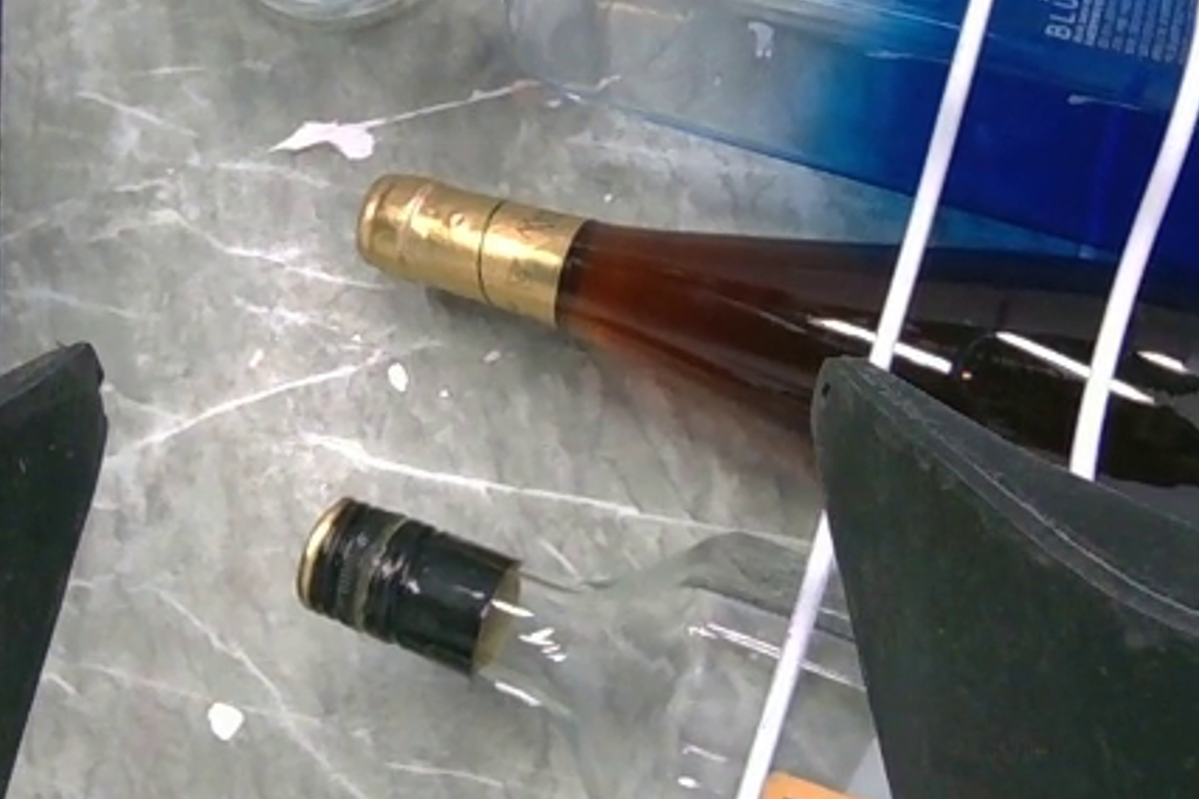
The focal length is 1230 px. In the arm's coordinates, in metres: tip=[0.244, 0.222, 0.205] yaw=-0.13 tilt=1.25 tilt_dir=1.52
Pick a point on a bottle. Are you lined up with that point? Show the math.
Bottle: pixel (637, 654)
Spot straight below the gripper: (643, 564)
Error right in the image: about 0.006 m
Error up in the image: about -0.025 m
Image right, in the arm's axes = (cos(yaw), sin(yaw)) = (cos(-0.13), sin(-0.13)) = (0.992, -0.130)
Image up, in the arm's axes = (-sin(yaw), cos(yaw)) = (0.130, 0.992)
Move = error right * image right + error up * image up = 0.006 * (0.992, -0.130) + (-0.025) * (0.130, 0.992) = (0.003, -0.026) m
Goal = tip + move = (0.244, 0.222) + (0.003, -0.026) = (0.247, 0.196) m
Length of the move = sqrt(0.003^2 + (-0.026)^2) = 0.026 m
Lined up (within 0.02 m)? 0.026 >= 0.02, so no
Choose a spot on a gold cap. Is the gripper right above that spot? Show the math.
Gold cap: pixel (462, 240)
Spot straight below the gripper: (643, 564)
Error right in the image: about -0.040 m
Error up in the image: about 0.080 m
Image right, in the arm's axes = (cos(yaw), sin(yaw)) = (cos(-0.13), sin(-0.13)) = (0.992, -0.130)
Image up, in the arm's axes = (-sin(yaw), cos(yaw)) = (0.130, 0.992)
Move = error right * image right + error up * image up = -0.040 * (0.992, -0.130) + 0.080 * (0.130, 0.992) = (-0.029, 0.085) m
Goal = tip + move = (0.244, 0.222) + (-0.029, 0.085) = (0.215, 0.307) m
Length of the move = sqrt((-0.029)^2 + 0.085^2) = 0.090 m
Lined up (within 0.02 m)? 0.090 >= 0.02, so no
